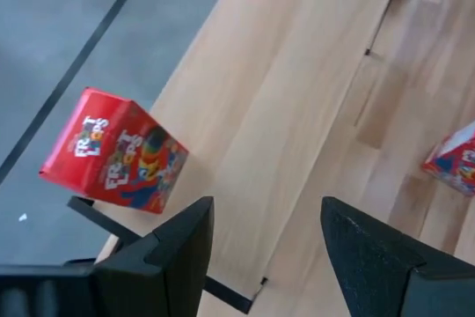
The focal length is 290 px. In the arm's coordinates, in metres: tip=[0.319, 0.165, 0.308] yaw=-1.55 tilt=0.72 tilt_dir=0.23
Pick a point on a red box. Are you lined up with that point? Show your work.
Red box: at (117, 154)
Where the gripper would land if it went straight down: (294, 250)
Gap right in the image ≈ -0.113 m
Gap up in the image ≈ 0.054 m
Image right, in the arm's axes = (cos(yaw), sin(yaw)) = (cos(-1.55), sin(-1.55)) = (0.021, -1.000)
Image up, in the arm's axes = (-sin(yaw), cos(yaw)) = (1.000, 0.021)
Move = gap right × image right + gap up × image up = -0.113 × (0.021, -1.000) + 0.054 × (1.000, 0.021) = (0.052, 0.114) m
Target = tip + move = (0.319, 0.165) + (0.052, 0.114) = (0.371, 0.279) m
Distance to move = √(0.052² + 0.114²) = 0.125 m
Lined up (within 0.02 m)? 0.125 ≥ 0.02, so no
